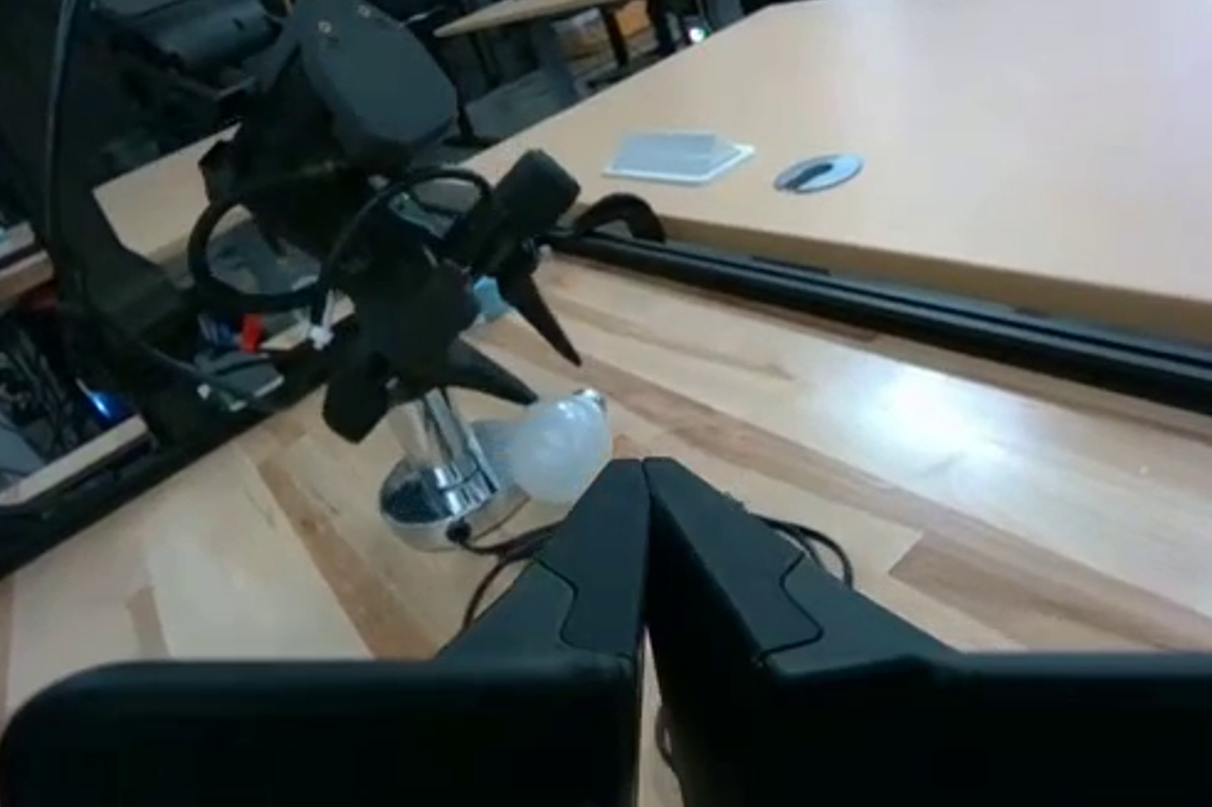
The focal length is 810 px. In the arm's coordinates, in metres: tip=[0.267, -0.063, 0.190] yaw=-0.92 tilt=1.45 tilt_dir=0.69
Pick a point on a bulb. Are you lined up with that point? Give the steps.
Bulb: at (556, 440)
Going straight down, the gripper lands: below the picture
Error right in the picture ≈ -0.086 m
Error up in the picture ≈ 0.274 m
Picture right, in the arm's axes = (cos(yaw), sin(yaw)) = (cos(-0.92), sin(-0.92)) = (0.606, -0.796)
Picture up, in the arm's axes = (-sin(yaw), cos(yaw)) = (0.796, 0.606)
Move = error right × picture right + error up × picture up = -0.086 × (0.606, -0.796) + 0.274 × (0.796, 0.606) = (0.166, 0.234) m
Target = tip + move = (0.267, -0.063) + (0.166, 0.234) = (0.433, 0.171) m
Distance to move = √(0.166² + 0.234²) = 0.287 m
Lined up (within 0.02 m)? 0.287 ≥ 0.02, so no
